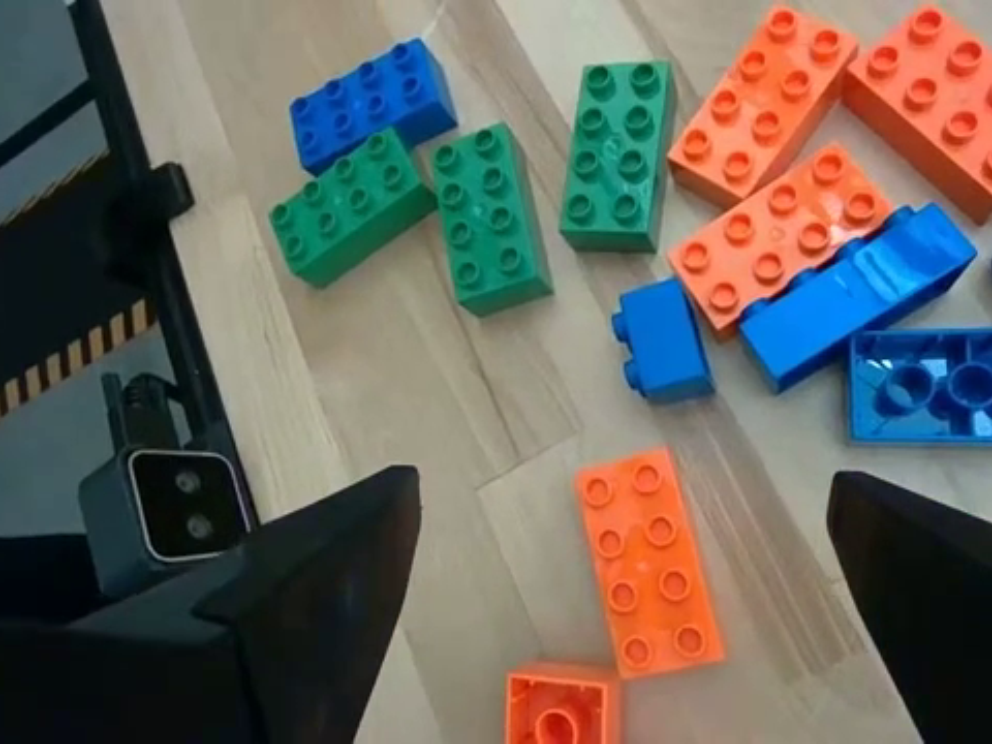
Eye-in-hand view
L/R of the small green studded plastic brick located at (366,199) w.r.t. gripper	Left
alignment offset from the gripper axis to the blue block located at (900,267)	Right: 8 centimetres, then up: 2 centimetres
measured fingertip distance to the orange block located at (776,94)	16 centimetres
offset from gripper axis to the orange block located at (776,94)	Right: 6 centimetres, then up: 7 centimetres
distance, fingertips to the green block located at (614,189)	14 centimetres
